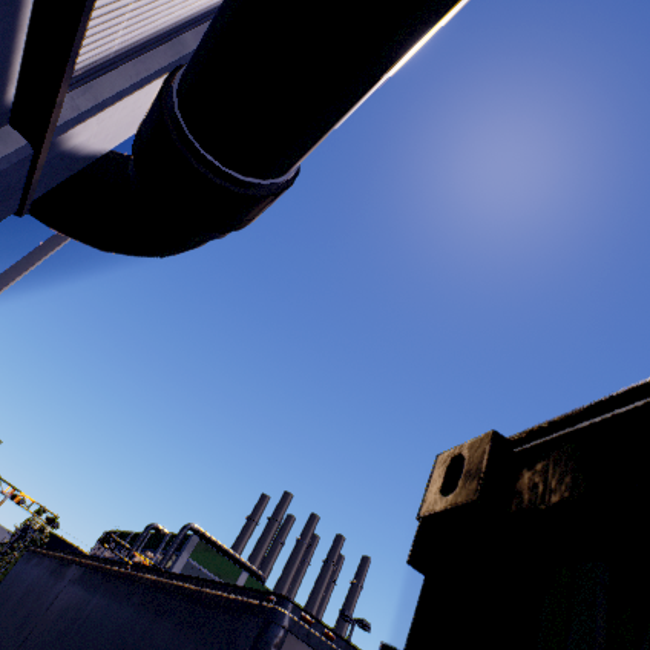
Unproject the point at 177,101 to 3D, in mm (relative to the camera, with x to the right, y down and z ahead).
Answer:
(-1023, -1565, 3358)

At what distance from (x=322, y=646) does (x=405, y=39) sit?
5.02 metres

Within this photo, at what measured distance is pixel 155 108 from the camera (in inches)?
136

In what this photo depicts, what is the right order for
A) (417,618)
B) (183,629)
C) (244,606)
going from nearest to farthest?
(417,618), (244,606), (183,629)

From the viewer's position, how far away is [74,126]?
11.9 ft

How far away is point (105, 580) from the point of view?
870cm

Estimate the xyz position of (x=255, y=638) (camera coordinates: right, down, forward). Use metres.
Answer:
(-0.61, 2.78, 4.58)

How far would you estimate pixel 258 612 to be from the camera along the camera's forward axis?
15.7 feet

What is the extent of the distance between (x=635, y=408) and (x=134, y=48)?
175 inches

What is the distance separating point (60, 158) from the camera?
3.91 m

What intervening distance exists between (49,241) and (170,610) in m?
5.34

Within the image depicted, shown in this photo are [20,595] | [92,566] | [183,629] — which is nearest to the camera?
[183,629]

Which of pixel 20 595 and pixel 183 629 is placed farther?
pixel 20 595

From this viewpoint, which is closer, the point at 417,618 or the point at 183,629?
the point at 417,618

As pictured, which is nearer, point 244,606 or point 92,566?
point 244,606

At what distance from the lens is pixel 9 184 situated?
140 inches

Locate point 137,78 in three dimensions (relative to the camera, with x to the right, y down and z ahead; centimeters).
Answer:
(-156, -207, 402)

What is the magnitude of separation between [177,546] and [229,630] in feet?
204

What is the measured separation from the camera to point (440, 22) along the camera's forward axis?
2514 mm

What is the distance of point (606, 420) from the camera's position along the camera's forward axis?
2.21 ft

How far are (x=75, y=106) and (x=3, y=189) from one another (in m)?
0.80

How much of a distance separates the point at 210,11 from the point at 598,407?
16.9 ft

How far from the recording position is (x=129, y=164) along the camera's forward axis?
4.27 m
